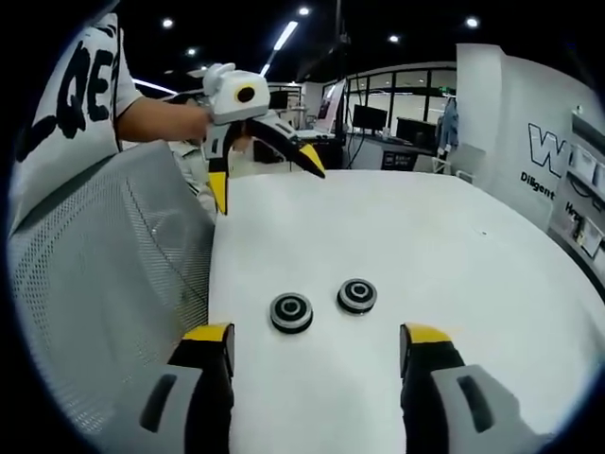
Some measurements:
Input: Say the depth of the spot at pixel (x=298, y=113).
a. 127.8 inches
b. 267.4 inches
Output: a. 127.8 inches
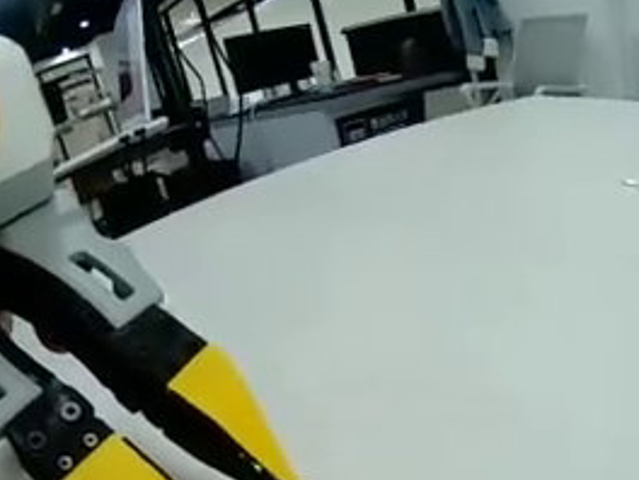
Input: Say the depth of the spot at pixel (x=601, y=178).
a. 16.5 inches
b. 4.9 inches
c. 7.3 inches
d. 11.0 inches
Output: a. 16.5 inches
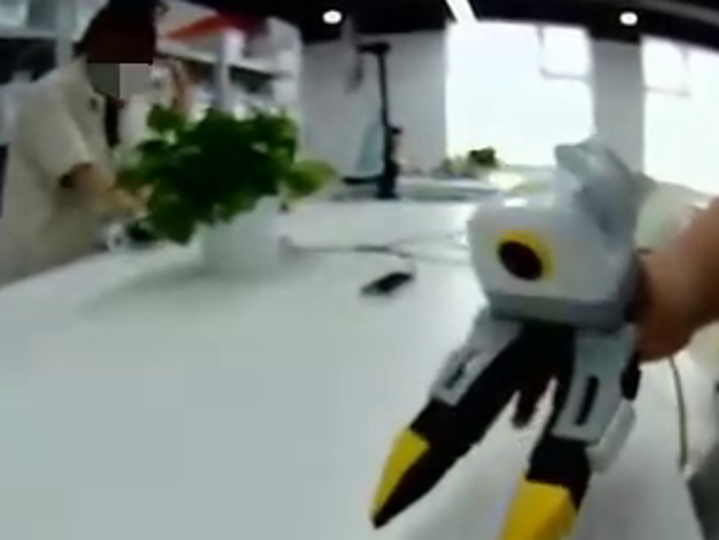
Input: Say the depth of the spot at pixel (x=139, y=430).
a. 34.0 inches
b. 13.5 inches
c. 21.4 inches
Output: b. 13.5 inches
